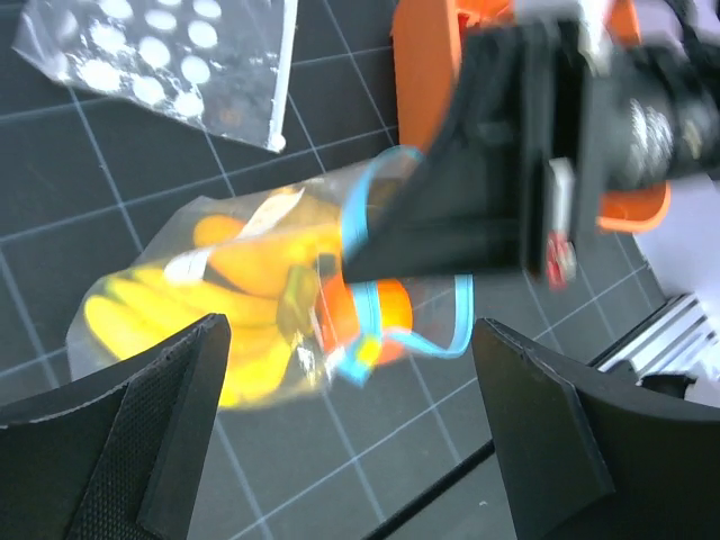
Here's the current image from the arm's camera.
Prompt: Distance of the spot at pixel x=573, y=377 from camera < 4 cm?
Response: No.

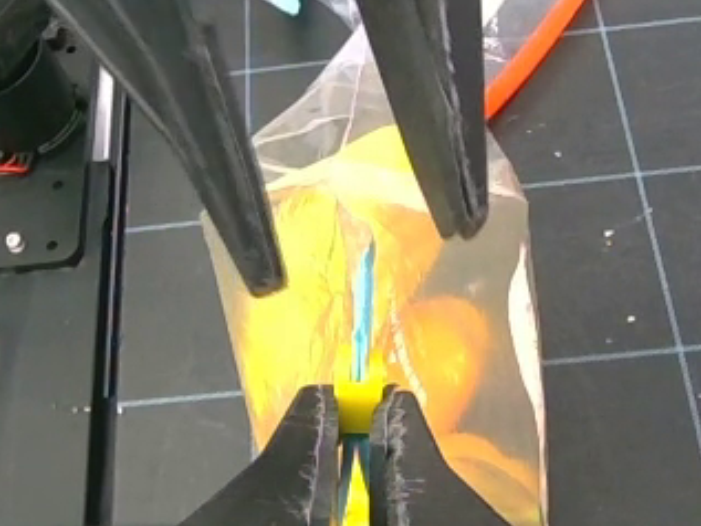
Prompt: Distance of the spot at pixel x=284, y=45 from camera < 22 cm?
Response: No.

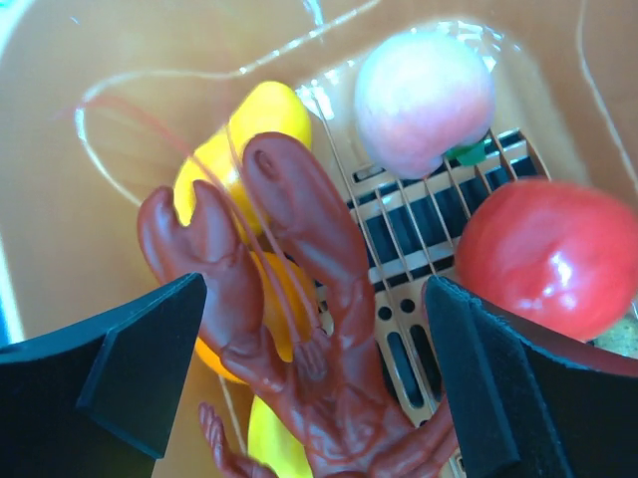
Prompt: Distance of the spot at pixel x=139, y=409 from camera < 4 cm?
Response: No.

